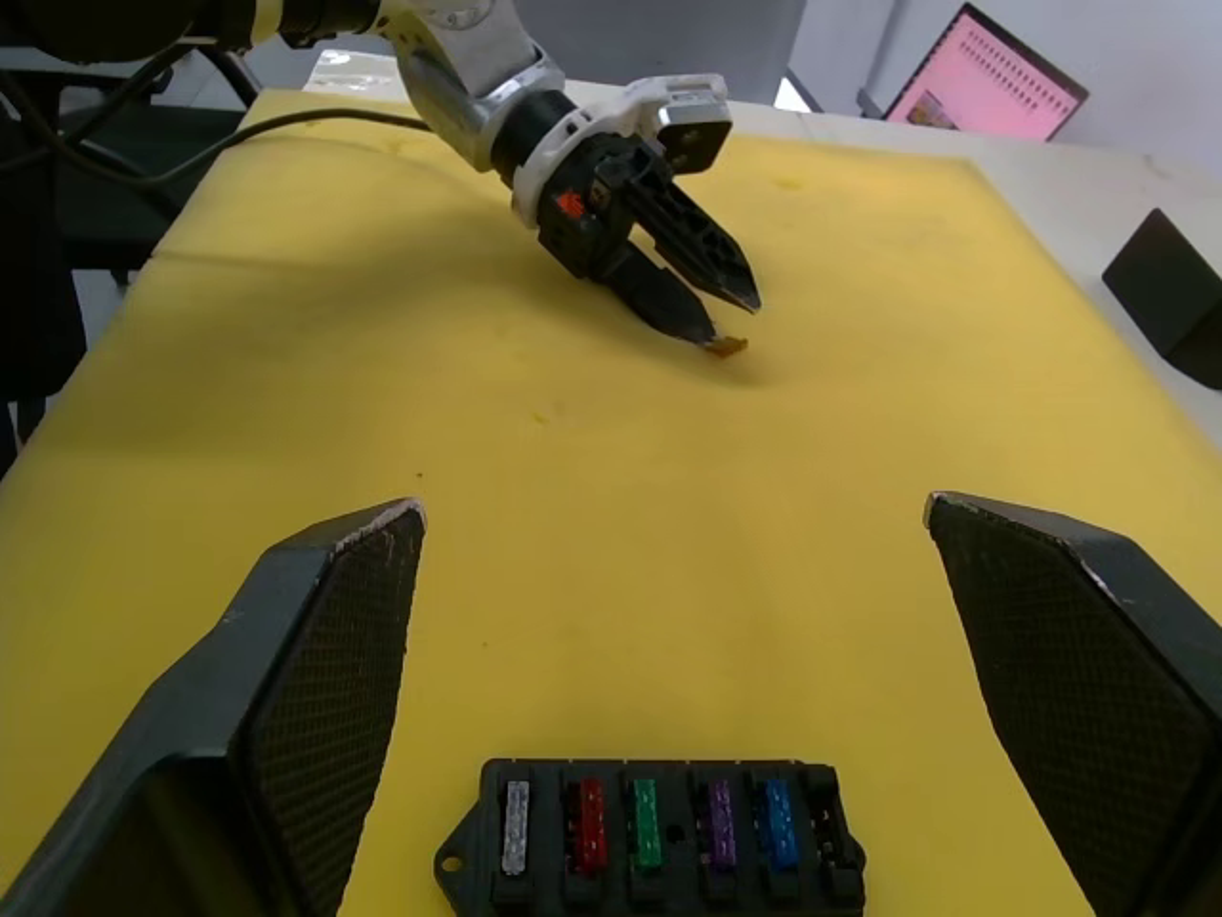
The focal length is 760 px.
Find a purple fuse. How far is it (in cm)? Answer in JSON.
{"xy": [718, 791], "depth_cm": 18.5}
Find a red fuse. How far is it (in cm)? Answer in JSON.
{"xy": [592, 835], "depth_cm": 17.4}
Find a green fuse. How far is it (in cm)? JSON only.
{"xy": [646, 858], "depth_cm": 17.2}
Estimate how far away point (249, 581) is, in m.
0.07
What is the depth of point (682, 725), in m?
0.22
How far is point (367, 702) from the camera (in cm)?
7.9
